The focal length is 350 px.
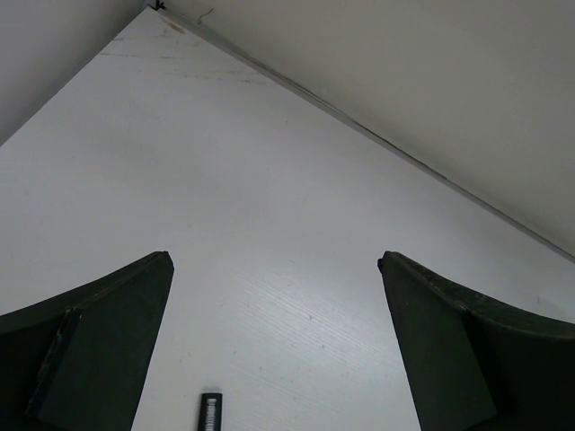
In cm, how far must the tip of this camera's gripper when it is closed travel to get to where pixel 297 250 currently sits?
36.2

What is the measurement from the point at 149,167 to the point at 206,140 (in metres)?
0.09

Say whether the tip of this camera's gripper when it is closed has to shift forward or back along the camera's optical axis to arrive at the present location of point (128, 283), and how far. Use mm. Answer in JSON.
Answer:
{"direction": "back", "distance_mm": 38}

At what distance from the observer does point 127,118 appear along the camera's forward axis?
19.59 inches

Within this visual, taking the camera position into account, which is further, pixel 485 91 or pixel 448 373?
pixel 485 91

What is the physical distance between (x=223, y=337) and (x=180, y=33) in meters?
0.49

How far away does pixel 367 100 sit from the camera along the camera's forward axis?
1.948 ft

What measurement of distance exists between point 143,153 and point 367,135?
373mm

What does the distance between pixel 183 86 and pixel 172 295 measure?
321 millimetres

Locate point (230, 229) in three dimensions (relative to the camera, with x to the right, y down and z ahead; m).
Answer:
(-0.083, 0.012, 0.490)

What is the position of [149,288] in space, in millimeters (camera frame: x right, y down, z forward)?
(-51, 25, 128)

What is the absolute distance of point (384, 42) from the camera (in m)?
0.50

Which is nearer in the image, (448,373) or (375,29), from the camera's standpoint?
(448,373)

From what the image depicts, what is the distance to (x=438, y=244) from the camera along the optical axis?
23.29 inches

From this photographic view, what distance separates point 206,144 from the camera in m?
0.52

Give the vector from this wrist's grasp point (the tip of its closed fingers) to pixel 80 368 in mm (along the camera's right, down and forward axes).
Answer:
(-46, 21, -63)

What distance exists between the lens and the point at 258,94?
1.912ft

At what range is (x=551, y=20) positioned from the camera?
15.69 inches

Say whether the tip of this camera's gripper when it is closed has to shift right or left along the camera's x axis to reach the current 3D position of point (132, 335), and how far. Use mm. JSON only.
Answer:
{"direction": "left", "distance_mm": 46}

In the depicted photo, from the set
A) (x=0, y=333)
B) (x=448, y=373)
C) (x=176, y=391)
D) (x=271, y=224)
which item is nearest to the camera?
(x=0, y=333)

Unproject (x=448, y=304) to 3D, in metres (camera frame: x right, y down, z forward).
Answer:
(0.040, 0.021, 0.089)

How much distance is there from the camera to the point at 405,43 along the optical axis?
1.600 feet

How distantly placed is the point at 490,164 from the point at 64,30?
0.69m

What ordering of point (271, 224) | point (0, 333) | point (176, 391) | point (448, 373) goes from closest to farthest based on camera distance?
point (0, 333)
point (448, 373)
point (176, 391)
point (271, 224)

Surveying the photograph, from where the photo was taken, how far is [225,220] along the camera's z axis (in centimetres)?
49.2

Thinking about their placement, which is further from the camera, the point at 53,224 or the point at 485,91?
the point at 485,91

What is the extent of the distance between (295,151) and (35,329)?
51.7cm
